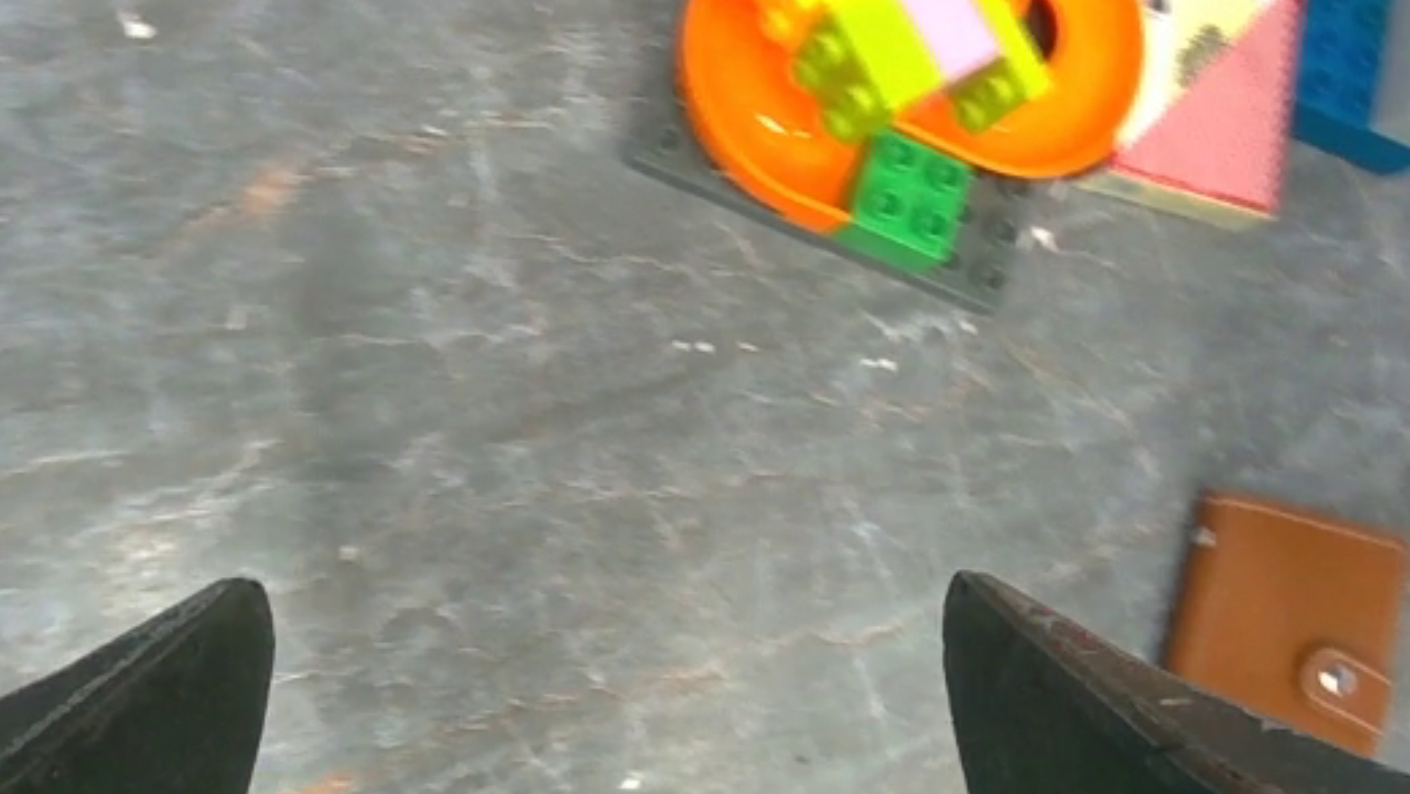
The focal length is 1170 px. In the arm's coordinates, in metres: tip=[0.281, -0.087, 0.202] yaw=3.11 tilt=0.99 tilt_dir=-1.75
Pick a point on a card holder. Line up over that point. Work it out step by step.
Card holder: at (1287, 617)
Going straight down, the gripper lands at: (457, 584)
Offset right in the image ≈ 0.271 m
Offset up in the image ≈ -0.012 m
Image right, in the arm's axes = (cos(yaw), sin(yaw)) = (cos(3.11), sin(3.11)) = (-1.000, 0.032)
Image up, in the arm's axes = (-sin(yaw), cos(yaw)) = (-0.032, -1.000)
Move = offset right × image right + offset up × image up = 0.271 × (-1.000, 0.032) + (-0.012) × (-0.032, -1.000) = (-0.271, 0.021) m
Goal = tip + move = (0.281, -0.087) + (-0.271, 0.021) = (0.010, -0.066) m
Distance to move = √((-0.271)² + 0.021²) = 0.272 m
Already lined up (within 0.02 m)? 0.272 ≥ 0.02, so no
